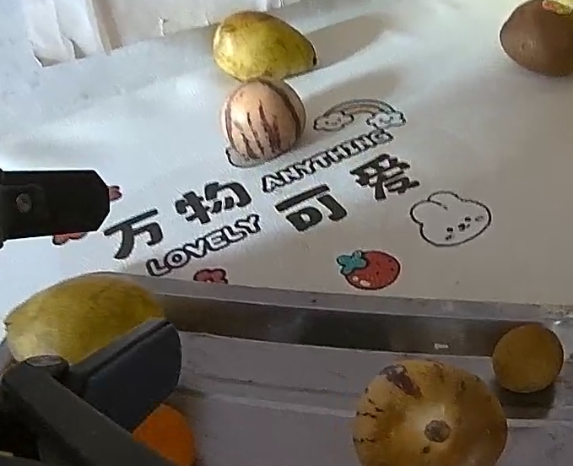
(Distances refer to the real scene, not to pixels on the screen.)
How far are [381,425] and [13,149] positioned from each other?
353 mm

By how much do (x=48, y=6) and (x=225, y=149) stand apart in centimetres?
16.9

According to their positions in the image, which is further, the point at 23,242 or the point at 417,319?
the point at 23,242

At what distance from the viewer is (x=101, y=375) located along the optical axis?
0.102 meters

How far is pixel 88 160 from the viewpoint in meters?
0.411

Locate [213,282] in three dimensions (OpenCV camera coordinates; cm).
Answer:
(-3.7, 2.5, 31.3)

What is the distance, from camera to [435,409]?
0.192 metres

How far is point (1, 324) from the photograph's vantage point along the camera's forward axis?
31.0 centimetres

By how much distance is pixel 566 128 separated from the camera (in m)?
0.360

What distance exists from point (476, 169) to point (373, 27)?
0.688 ft

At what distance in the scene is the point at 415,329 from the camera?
0.260 meters

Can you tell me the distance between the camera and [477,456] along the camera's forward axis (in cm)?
18.9

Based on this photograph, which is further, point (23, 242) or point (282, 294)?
point (23, 242)

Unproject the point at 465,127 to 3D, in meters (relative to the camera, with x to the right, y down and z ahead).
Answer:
(0.111, -0.066, 0.378)

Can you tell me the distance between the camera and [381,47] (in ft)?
1.553

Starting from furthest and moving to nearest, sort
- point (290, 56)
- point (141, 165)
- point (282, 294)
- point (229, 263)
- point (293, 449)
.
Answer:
point (290, 56) > point (141, 165) > point (229, 263) > point (282, 294) > point (293, 449)

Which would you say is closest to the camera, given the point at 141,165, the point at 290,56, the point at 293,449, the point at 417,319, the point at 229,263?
the point at 293,449

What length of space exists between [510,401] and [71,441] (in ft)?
0.666

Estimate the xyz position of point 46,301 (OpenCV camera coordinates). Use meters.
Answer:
(-0.099, 0.029, 0.246)

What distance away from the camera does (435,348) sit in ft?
0.848

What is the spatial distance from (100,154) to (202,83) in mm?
100

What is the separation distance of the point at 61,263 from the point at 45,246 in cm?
2.3

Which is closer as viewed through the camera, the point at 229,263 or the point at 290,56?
the point at 229,263
